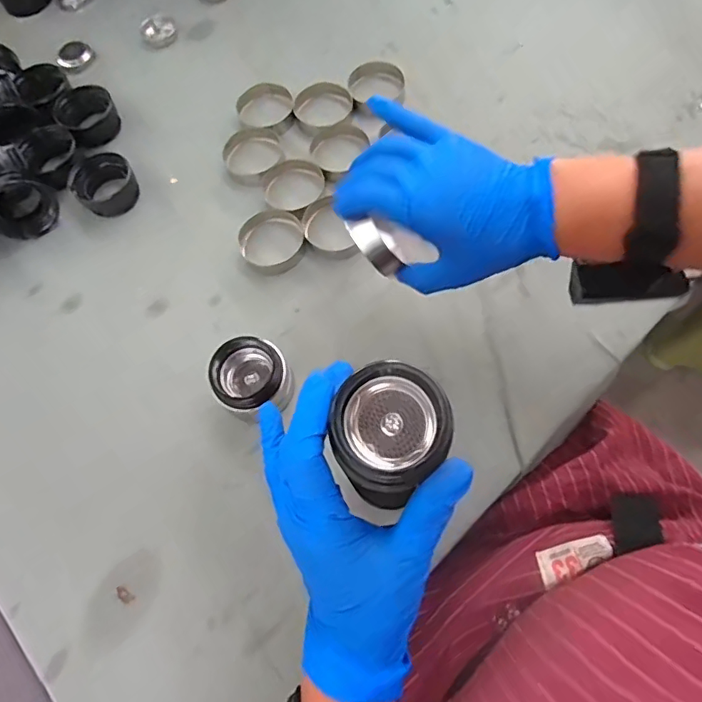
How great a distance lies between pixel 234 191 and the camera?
1.827 feet

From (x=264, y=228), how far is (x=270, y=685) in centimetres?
39.6

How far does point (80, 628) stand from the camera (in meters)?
0.39

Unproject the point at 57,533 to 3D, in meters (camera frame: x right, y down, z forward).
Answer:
(-0.231, 0.143, 0.416)

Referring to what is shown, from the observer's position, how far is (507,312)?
0.48 metres

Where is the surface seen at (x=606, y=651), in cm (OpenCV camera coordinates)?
(11.3, 13.3, 23.2)

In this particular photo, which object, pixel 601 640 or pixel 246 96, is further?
pixel 246 96

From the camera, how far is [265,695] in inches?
15.87

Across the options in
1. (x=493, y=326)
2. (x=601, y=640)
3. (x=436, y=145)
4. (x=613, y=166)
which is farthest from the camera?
(x=493, y=326)

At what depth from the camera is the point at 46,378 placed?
18.58 inches

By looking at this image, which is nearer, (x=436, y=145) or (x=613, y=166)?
(x=613, y=166)

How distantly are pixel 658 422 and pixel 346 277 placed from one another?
38.17 inches

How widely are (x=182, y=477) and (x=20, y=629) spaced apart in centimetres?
15.9

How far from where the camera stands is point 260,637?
0.42 m

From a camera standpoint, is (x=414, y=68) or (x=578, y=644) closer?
(x=578, y=644)

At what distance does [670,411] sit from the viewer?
1134 millimetres

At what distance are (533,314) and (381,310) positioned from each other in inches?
5.53

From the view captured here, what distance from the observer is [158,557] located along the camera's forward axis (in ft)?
1.38

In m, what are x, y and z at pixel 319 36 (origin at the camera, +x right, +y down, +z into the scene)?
(-0.040, -0.402, 0.654)

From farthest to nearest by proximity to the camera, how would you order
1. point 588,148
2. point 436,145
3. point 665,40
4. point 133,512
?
point 665,40 > point 588,148 > point 133,512 > point 436,145

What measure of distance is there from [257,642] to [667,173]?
437 mm

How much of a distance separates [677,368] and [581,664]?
3.495ft

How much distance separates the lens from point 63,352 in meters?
0.48
